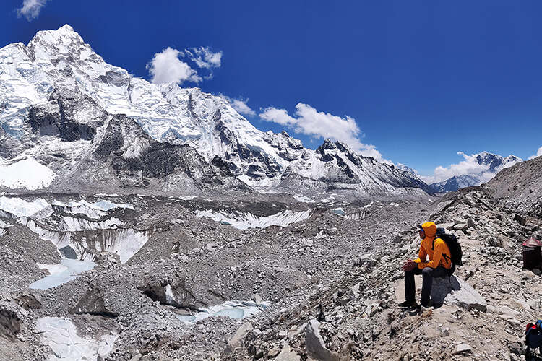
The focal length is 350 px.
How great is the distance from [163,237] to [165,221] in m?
10.1

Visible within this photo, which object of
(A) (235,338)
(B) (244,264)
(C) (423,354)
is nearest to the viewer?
(C) (423,354)

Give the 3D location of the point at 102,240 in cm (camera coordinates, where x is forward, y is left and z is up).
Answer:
(4606, 2194, -788)

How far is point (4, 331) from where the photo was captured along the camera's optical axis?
20078mm

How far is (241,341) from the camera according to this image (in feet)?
47.4

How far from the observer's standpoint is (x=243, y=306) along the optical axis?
82.7ft

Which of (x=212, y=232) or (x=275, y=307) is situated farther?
(x=212, y=232)

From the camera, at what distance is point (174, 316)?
23172mm

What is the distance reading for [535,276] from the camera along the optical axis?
32.4 ft

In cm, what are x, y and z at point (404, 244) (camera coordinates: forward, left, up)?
(1727, -653, -313)

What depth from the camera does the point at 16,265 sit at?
33.6 metres

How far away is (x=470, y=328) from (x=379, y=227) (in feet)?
144

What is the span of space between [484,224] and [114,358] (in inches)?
766

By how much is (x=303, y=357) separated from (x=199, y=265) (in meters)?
20.1

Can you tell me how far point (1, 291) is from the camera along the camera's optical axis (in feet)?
81.3

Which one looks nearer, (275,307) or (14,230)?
(275,307)

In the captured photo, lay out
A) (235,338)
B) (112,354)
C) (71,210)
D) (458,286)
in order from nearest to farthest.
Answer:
(458,286) → (235,338) → (112,354) → (71,210)

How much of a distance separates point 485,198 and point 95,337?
32280 mm

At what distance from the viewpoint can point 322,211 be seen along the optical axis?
2370 inches

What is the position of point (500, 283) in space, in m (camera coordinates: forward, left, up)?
(9.48, -6.17, -2.77)

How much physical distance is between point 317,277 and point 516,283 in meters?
19.4

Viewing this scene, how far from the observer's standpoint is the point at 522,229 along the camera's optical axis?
58.7ft
